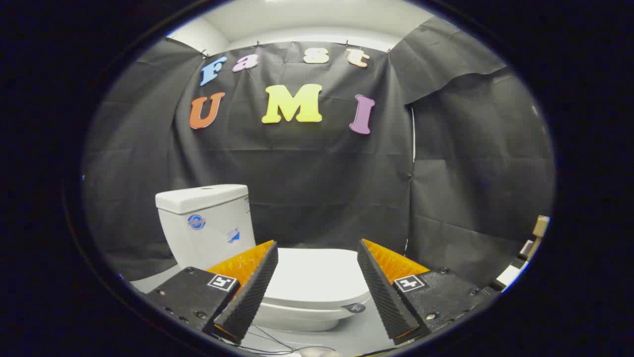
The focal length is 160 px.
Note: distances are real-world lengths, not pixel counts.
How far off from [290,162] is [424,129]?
2.932ft

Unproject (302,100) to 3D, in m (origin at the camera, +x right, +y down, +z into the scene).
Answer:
(-0.121, -0.601, 0.911)

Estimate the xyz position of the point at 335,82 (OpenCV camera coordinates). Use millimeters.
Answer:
(98, -785, 899)

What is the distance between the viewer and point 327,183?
3.511ft

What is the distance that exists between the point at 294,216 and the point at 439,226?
3.088 ft

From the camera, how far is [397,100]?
875 mm

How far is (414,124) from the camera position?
2.774 feet

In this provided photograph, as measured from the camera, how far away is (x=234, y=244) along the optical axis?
1.427ft

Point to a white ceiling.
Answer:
[317, 20]

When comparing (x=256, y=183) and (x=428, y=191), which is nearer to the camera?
(x=428, y=191)

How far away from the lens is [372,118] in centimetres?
97.4

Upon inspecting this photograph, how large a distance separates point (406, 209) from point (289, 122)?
3.412 ft

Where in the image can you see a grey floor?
[346,337]

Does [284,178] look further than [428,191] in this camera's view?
Yes

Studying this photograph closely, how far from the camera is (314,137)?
988mm

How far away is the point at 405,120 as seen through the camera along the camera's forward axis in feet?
2.84

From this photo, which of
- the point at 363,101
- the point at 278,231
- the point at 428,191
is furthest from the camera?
the point at 278,231

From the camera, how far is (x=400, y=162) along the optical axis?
94.3cm

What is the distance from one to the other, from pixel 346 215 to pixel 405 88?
114.8 centimetres
